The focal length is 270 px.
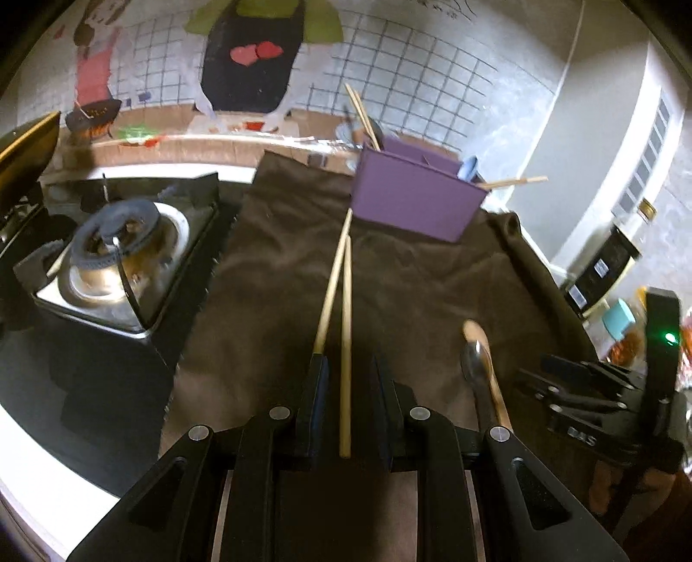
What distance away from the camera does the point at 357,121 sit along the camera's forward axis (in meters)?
0.38

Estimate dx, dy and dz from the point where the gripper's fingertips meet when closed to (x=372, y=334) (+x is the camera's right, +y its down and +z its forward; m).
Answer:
(0.023, 0.003, 0.102)

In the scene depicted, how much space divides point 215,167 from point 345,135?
0.23m

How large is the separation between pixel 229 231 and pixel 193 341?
144 mm

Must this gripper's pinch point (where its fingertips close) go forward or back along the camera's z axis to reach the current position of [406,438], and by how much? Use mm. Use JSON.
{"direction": "back", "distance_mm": 59}

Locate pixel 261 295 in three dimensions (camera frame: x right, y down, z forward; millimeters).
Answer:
(-76, 3, 225)

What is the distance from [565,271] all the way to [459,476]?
48.2 centimetres

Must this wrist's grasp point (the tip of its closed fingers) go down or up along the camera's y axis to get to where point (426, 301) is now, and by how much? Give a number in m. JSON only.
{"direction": "up", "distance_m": 0.024}

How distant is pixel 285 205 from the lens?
310 mm

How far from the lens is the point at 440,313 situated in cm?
27.4

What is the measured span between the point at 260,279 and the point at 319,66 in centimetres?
34.8

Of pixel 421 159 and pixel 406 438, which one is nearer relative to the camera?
pixel 406 438

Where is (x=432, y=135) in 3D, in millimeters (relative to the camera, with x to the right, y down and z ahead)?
(149, -274, 391)

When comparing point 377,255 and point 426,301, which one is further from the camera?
point 377,255

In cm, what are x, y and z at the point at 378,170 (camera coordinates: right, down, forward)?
(3.9, -15.1, 30.6)

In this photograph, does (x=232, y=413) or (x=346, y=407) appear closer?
(x=232, y=413)

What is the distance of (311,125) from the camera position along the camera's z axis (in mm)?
379

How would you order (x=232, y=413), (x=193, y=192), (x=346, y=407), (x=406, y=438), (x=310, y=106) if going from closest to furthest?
(x=406, y=438), (x=232, y=413), (x=346, y=407), (x=193, y=192), (x=310, y=106)

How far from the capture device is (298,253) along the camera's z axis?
27.3 centimetres

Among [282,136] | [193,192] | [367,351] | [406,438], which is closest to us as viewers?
[406,438]

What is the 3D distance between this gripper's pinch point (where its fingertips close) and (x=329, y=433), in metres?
0.07

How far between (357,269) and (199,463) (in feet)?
0.81

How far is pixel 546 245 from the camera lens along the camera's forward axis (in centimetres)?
36.3

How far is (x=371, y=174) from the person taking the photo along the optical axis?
12.26 inches

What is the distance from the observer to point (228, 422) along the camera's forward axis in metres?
0.14

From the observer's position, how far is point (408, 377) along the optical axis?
211 mm

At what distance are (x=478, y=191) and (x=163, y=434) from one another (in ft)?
1.38
